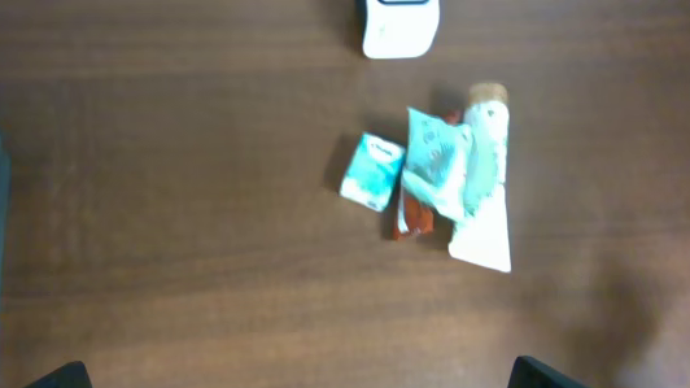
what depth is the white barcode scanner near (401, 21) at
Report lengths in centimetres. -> 50.3
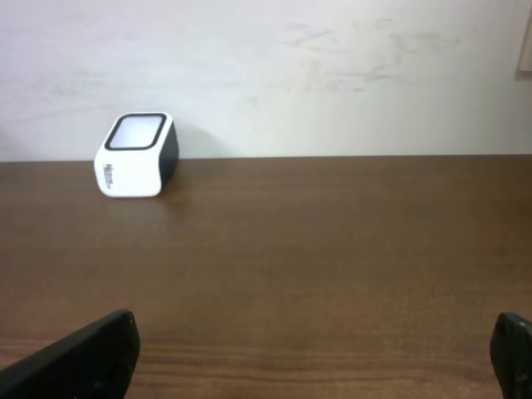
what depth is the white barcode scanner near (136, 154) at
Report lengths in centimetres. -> 49.1
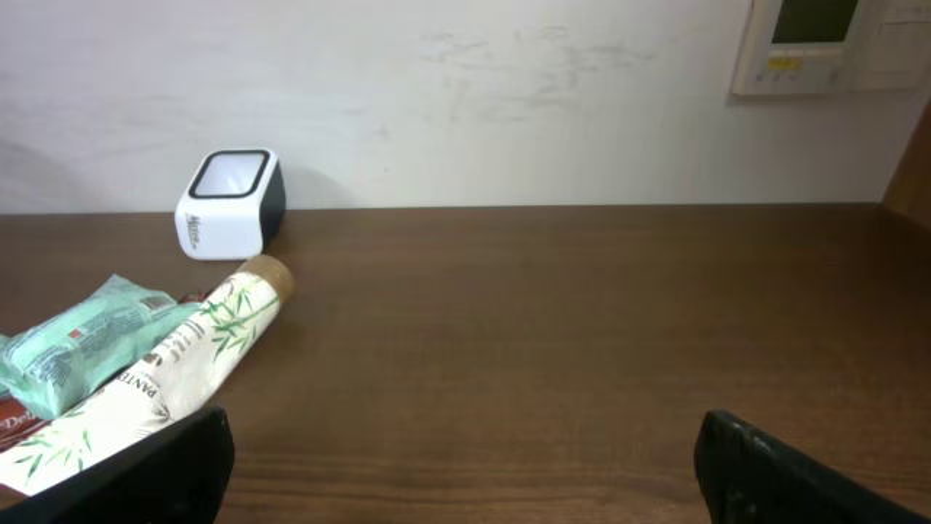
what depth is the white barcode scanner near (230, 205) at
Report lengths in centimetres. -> 49.2
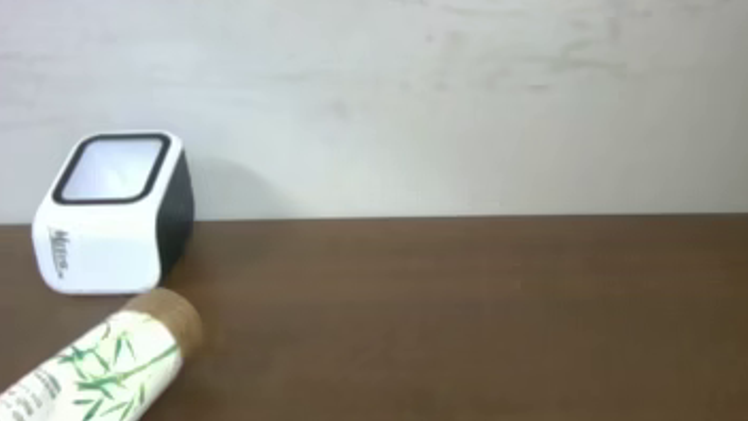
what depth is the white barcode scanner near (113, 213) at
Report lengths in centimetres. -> 49.2
